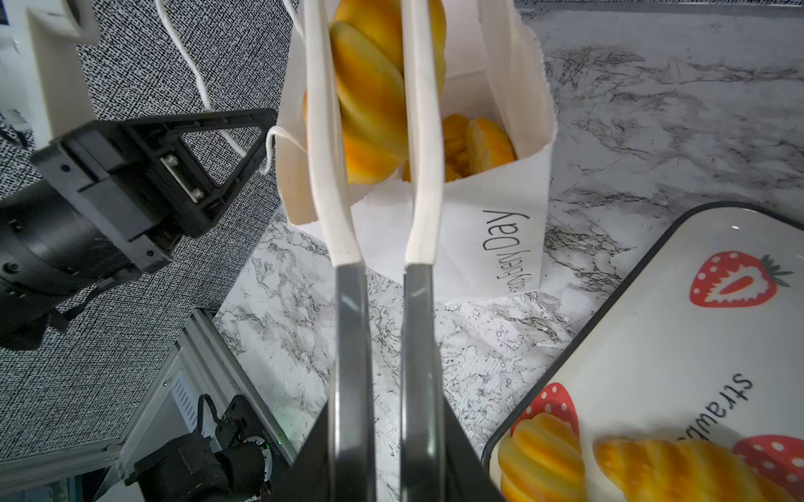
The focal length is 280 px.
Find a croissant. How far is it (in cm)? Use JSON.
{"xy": [540, 454], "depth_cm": 24.2}
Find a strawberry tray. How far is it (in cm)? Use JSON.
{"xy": [682, 363], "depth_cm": 25.1}
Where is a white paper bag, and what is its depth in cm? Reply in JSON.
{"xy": [475, 222], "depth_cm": 14.3}
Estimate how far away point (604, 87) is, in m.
0.35
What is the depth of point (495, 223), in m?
0.14
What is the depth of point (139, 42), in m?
0.38
